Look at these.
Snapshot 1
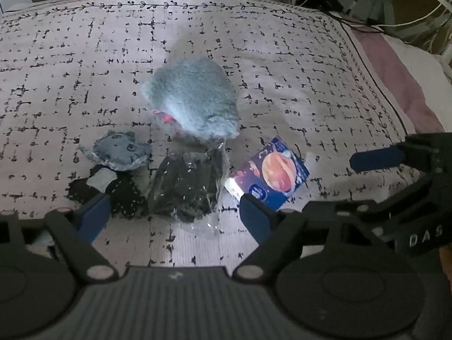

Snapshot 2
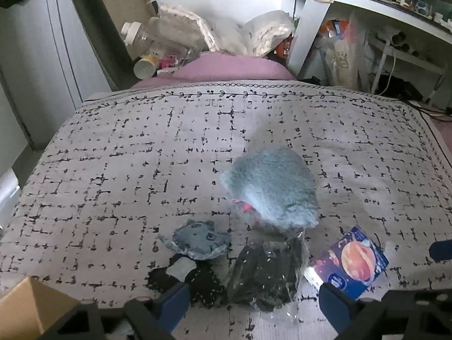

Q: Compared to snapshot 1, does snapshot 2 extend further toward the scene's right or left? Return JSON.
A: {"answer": "left"}
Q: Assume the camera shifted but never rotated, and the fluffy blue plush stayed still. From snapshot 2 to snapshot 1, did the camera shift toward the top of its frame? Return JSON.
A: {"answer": "no"}
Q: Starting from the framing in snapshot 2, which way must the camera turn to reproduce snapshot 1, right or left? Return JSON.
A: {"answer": "right"}
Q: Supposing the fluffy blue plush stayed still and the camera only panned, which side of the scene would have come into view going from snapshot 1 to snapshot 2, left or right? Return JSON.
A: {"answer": "left"}
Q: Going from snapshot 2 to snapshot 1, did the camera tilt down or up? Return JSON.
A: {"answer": "down"}
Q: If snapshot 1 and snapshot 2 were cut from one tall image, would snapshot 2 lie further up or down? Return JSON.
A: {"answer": "up"}
